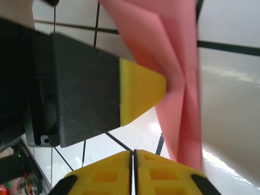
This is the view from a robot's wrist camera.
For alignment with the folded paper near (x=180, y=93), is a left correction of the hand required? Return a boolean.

false

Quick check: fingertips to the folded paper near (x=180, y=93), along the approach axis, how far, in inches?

Roughly 1.2 in.

